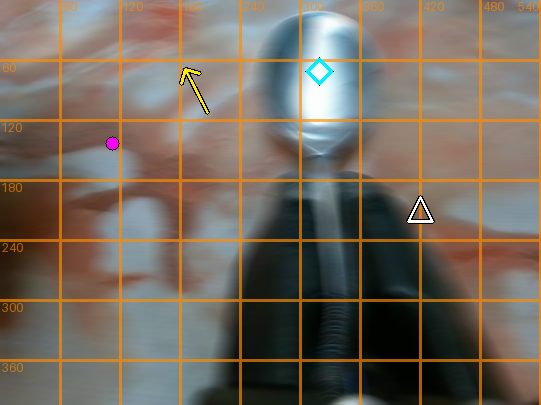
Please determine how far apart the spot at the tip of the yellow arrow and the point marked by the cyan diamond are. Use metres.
~0.065 meters

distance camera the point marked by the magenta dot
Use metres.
The depth is 0.129 meters.

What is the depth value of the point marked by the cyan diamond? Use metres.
Estimated at 0.123 meters.

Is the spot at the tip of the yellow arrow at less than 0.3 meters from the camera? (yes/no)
Yes.

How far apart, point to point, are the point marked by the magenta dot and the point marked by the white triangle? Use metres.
Straight line: 0.110 meters.

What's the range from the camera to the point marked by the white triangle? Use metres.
Somewhere near 0.096 meters.

